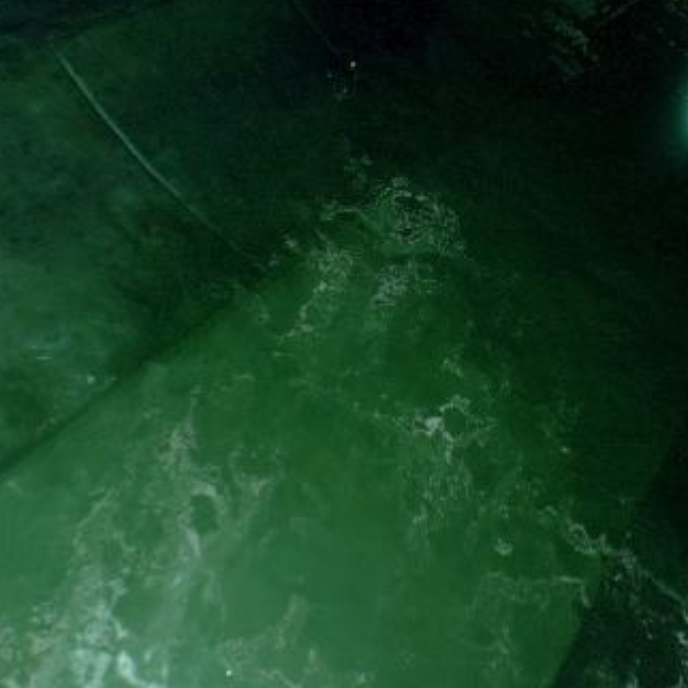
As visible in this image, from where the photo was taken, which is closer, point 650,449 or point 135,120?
point 650,449

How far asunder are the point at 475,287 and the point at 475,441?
74 centimetres

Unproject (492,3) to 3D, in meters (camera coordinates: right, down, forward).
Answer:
(0.99, -2.28, 4.16)

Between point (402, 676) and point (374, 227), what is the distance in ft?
5.83

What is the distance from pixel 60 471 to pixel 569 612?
5.60 ft

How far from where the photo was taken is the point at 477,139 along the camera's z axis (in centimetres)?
364

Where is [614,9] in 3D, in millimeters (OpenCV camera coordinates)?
(1998, -2466, 4489)

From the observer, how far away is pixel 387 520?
248 cm

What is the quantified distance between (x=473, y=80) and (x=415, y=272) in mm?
1434

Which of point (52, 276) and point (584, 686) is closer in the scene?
point (584, 686)

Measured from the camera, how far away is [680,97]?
4174mm

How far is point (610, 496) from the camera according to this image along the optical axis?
102 inches

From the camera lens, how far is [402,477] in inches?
101

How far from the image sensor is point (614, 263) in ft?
10.6

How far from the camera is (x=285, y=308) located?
2889 millimetres

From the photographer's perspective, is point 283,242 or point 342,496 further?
point 283,242

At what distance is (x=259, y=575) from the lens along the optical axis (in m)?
2.35

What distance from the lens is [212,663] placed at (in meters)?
2.22

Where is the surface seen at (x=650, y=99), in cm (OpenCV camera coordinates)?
(204, -162, 411)

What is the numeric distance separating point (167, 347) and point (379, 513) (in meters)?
0.95

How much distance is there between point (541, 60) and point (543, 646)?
10.6 ft

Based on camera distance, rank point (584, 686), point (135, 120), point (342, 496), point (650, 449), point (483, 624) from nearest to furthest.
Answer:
point (584, 686) < point (483, 624) < point (342, 496) < point (650, 449) < point (135, 120)

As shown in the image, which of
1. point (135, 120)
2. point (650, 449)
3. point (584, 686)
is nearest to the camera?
point (584, 686)
